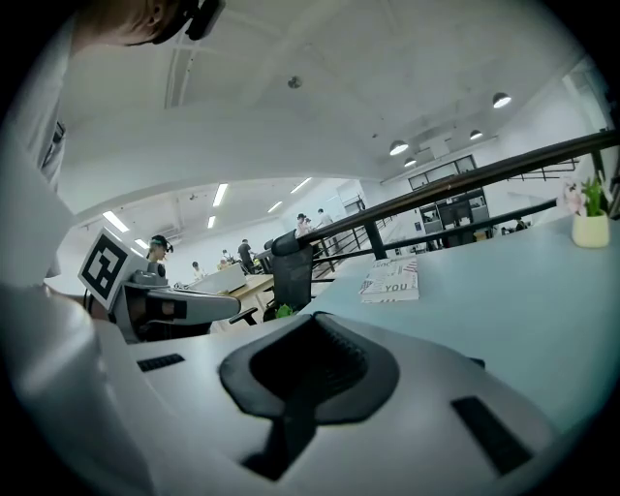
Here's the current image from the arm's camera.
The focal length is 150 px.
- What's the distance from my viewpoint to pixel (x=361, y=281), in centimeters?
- 55.7 centimeters
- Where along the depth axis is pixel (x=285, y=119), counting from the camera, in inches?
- 92.9 inches
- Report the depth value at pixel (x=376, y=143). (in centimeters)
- 388.4 centimeters
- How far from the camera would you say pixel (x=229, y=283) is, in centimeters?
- 136.4 centimeters
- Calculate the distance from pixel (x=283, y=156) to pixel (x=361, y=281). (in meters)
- 2.638 meters
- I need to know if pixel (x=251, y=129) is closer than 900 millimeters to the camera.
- no
